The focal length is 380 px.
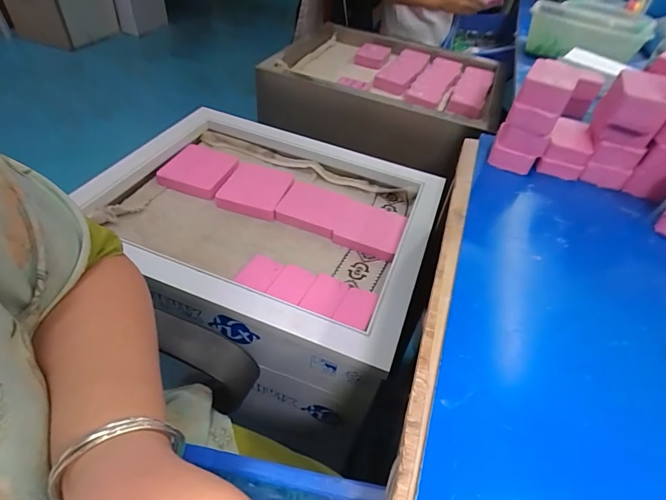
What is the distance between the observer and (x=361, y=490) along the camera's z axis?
0.255 meters

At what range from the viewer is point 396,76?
37.89 inches

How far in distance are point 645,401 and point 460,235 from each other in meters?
0.176

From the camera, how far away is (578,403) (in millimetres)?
243

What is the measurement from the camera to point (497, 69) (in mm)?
945

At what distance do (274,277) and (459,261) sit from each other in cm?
27.3

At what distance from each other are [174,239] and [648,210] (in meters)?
0.596

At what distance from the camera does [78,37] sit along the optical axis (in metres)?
2.107

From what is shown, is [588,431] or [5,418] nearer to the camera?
[5,418]

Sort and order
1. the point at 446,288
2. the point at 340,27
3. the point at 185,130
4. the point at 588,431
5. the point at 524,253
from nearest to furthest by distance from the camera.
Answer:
the point at 588,431 → the point at 446,288 → the point at 524,253 → the point at 185,130 → the point at 340,27

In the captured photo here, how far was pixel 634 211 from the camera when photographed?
0.401m

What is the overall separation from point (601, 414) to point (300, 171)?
0.588m

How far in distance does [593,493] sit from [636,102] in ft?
1.110

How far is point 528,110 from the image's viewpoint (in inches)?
14.92

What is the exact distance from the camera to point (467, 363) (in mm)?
254

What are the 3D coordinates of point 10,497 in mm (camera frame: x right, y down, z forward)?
(-147, 113, 174)

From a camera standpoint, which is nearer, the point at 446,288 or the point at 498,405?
the point at 498,405

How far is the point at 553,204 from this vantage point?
39.1cm

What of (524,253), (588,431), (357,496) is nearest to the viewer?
(588,431)

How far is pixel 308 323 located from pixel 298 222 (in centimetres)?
20.5

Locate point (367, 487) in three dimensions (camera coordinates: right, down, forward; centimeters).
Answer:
(2.3, 15.9, 25.6)

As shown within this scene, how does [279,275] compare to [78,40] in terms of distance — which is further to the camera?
[78,40]

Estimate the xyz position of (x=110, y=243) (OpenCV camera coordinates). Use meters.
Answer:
(-0.180, -0.005, 0.307)
